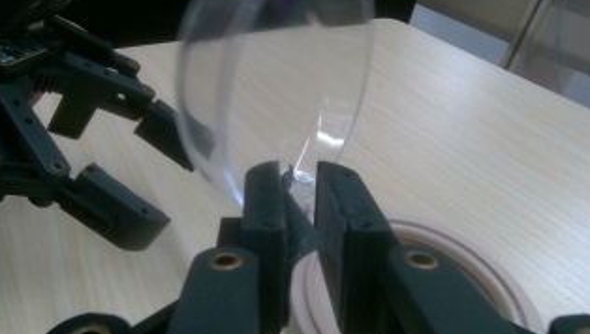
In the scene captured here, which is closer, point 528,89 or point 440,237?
point 440,237

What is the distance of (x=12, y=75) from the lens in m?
0.161

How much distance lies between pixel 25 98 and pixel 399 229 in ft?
0.515

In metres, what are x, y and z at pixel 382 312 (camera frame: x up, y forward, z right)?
(-0.025, 0.070, 0.015)

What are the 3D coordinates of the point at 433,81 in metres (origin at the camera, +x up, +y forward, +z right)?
(0.100, 0.494, 0.161)

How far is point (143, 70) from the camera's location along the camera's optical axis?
42.4 cm

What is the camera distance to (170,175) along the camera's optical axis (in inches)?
11.78

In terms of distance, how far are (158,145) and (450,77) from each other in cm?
39.9

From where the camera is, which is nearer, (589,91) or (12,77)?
(12,77)

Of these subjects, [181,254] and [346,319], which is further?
[181,254]

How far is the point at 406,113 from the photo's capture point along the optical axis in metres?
0.425

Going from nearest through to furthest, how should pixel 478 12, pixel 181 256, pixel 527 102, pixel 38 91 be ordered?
pixel 38 91, pixel 181 256, pixel 527 102, pixel 478 12

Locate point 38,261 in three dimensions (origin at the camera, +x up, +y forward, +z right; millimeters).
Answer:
(-55, 225, -149)

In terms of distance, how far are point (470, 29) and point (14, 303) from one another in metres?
1.755

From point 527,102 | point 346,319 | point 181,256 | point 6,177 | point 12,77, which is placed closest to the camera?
point 346,319

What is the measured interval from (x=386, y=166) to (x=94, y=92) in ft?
0.767

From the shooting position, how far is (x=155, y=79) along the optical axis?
41.2 cm

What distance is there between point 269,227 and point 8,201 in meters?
0.264

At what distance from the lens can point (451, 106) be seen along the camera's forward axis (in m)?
0.451

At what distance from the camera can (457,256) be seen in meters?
0.151

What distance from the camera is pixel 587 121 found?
0.464 m

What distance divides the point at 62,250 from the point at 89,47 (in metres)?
0.121

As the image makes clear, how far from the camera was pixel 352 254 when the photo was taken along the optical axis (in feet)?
0.236
